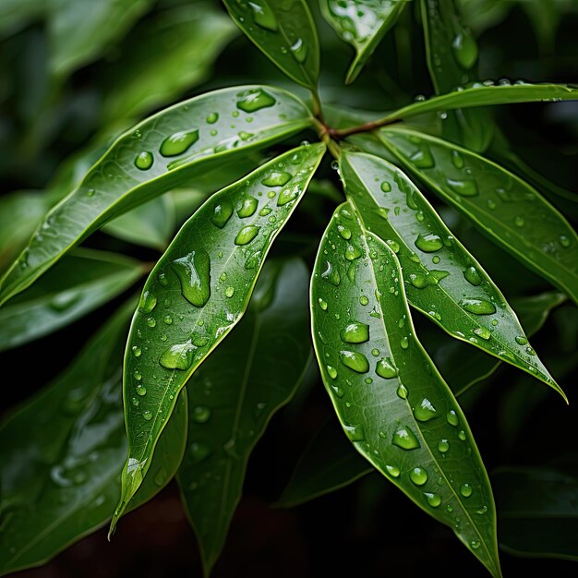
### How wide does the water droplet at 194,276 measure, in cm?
0.6 cm

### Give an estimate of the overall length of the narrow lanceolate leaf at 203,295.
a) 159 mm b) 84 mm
b) 84 mm

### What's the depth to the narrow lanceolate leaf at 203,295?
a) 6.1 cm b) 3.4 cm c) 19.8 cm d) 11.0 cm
c) 19.8 cm

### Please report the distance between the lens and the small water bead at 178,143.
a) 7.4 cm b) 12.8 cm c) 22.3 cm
c) 22.3 cm

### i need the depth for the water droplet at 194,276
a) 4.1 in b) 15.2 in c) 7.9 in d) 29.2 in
c) 7.9 in

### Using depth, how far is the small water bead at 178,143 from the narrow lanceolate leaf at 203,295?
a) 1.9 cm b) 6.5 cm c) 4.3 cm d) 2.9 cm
c) 4.3 cm

